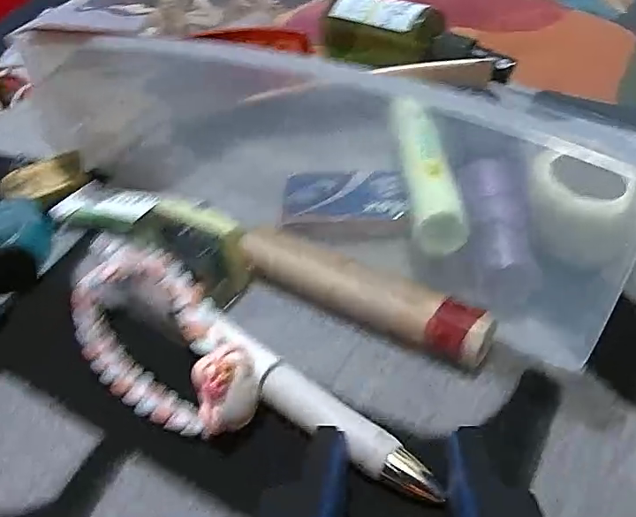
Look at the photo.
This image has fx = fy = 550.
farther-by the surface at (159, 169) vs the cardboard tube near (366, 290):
5.0 centimeters
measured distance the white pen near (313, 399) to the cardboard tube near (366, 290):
3.5 centimeters
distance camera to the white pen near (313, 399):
13.1 centimeters
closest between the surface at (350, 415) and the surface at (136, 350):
the surface at (350, 415)
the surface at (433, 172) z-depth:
12.3 centimeters
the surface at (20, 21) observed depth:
95.1 centimeters
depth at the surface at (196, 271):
16.1 centimeters
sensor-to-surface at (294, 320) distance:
16.2 centimeters
